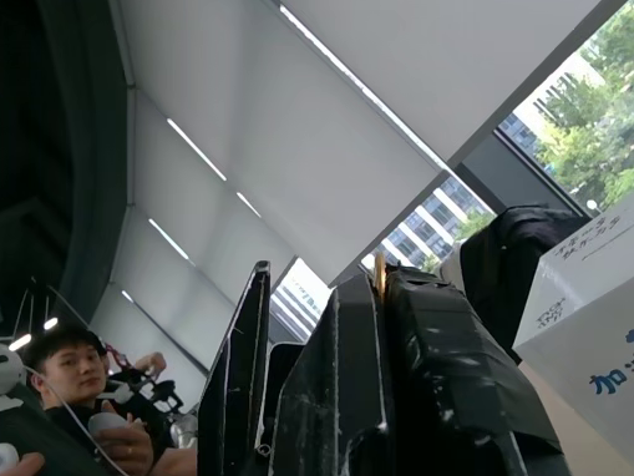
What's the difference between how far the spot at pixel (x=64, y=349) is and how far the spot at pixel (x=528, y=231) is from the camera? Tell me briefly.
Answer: 139 mm.
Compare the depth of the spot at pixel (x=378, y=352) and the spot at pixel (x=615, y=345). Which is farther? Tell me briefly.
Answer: The spot at pixel (x=615, y=345) is further.
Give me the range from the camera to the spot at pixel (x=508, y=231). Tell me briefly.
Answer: It's about 971 mm away.
